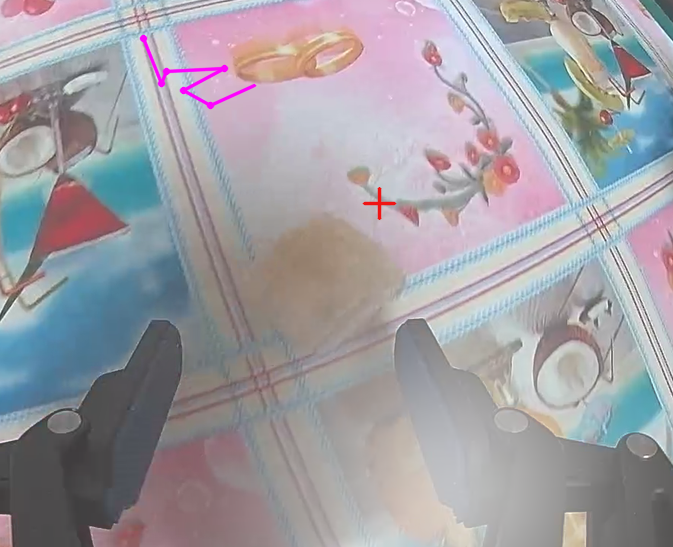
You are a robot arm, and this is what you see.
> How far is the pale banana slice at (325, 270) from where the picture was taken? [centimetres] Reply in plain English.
That's 14.1 centimeters.
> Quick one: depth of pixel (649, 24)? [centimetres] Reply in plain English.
Pixel (649, 24) sits about 23.8 centimeters away.
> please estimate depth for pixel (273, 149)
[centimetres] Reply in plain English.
15.4 centimeters.
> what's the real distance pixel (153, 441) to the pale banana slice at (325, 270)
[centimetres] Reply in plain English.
roughly 7.2 centimeters
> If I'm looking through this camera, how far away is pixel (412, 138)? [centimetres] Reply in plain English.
Pixel (412, 138) sits about 16.6 centimeters away.
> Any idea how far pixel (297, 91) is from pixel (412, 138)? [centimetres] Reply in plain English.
That's roughly 4.6 centimeters.
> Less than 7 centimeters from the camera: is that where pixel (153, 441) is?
no
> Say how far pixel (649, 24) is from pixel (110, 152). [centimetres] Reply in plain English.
My estimate is 33.7 centimeters.
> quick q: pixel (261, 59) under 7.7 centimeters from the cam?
no
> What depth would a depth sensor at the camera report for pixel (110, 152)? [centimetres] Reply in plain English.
The depth is 14.2 centimeters.
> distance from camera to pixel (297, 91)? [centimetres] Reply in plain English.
Roughly 16.3 centimeters from the viewpoint.
